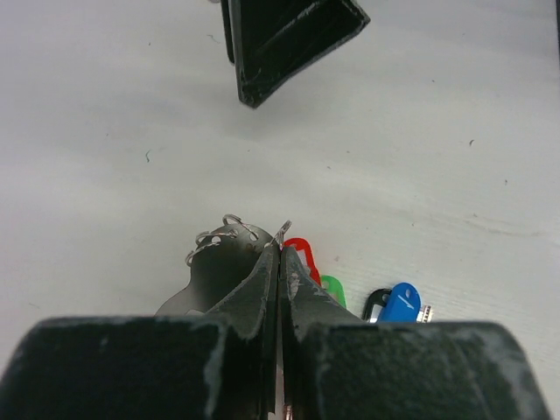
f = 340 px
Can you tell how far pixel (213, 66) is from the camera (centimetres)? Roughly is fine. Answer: Approximately 30 cm.
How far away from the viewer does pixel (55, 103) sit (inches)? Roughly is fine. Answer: About 11 in.
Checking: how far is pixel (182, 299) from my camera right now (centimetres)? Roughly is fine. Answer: I'd say 16 cm.
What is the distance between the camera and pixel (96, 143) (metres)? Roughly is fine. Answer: It's about 0.26 m away.
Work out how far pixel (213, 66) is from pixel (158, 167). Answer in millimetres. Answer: approx 108 mm
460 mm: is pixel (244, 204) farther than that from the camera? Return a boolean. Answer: False
